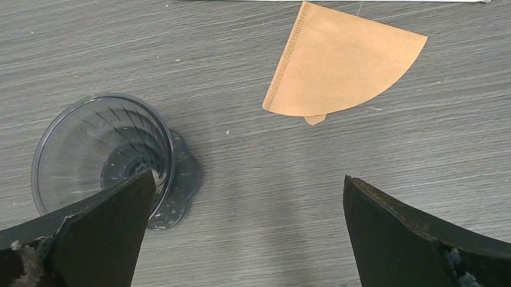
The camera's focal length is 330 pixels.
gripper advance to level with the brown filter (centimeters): 17.5
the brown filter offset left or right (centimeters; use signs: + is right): 9.1
